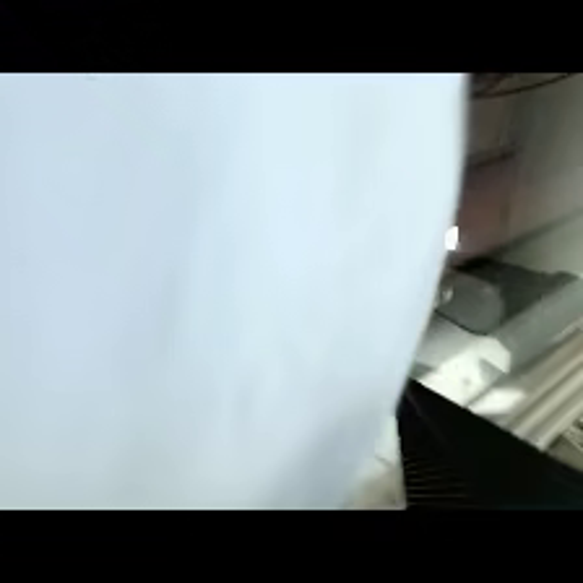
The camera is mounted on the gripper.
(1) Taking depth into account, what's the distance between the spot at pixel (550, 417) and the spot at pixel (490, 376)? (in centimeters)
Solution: 10.5
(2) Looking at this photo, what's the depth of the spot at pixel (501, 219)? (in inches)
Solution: 10.9
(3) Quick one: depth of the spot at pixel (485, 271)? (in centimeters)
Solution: 28.7
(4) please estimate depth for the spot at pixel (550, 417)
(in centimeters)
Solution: 37.8
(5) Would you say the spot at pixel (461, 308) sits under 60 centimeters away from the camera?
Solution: Yes
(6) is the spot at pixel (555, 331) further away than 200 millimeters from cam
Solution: Yes
